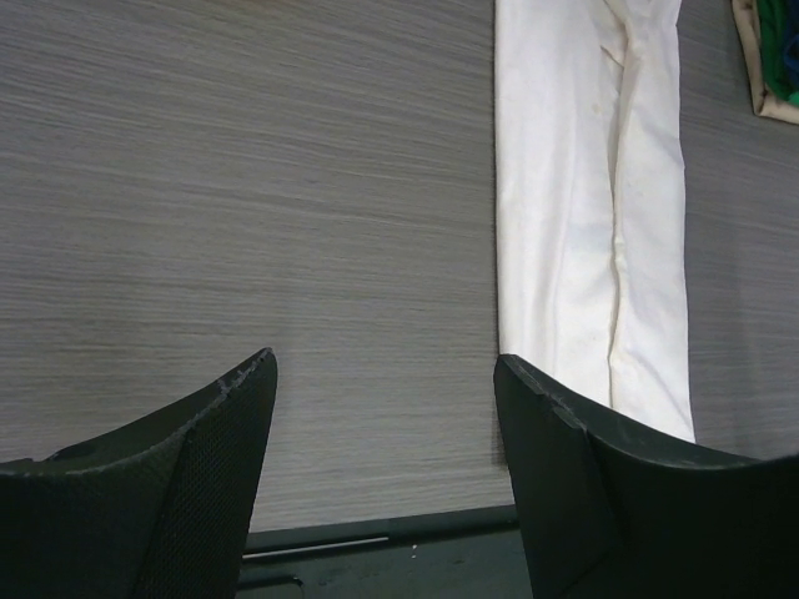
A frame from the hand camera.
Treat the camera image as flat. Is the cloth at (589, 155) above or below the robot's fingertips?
above

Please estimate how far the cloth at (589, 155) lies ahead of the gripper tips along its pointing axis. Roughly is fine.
about 33 centimeters

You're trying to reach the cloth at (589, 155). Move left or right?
right

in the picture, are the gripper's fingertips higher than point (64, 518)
yes

